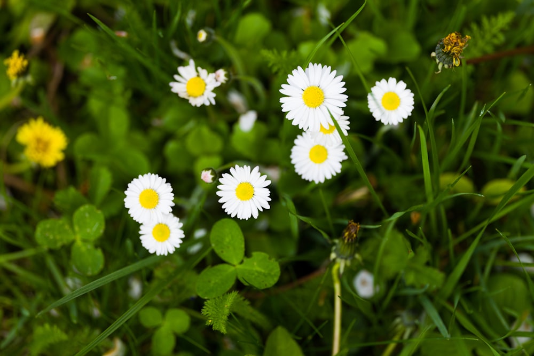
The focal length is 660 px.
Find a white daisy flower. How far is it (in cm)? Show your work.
Pixel: (313, 96)
Edge pixels: (291, 123), (335, 71)
Size in pixels = sqrt((335 - 291)**2 + (123 - 71)**2) = 68 px
Physical size ~ 2.4 cm
Distance from the camera = focal length * physical size / size in pixels = 660 * 2.4 / 68 = 23.3 cm
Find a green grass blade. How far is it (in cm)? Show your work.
Pixel: (102, 281)
Edge pixels: (36, 315), (162, 256)
Size in pixels = sqrt((162 - 36)**2 + (315 - 256)**2) = 139 px
Physical size ~ 5.3 cm
Distance from the camera = focal length * physical size / size in pixels = 660 * 5.3 / 139 = 25.2 cm
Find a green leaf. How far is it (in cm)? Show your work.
Pixel: (228, 240)
Edge pixels: (220, 220), (236, 264)
Size in pixels = sqrt((236 - 220)**2 + (264 - 220)**2) = 47 px
Physical size ~ 1.8 cm
Distance from the camera = focal length * physical size / size in pixels = 660 * 1.8 / 47 = 25.3 cm
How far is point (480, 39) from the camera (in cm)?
28.6
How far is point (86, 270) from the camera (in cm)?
27.3
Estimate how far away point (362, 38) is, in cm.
30.9
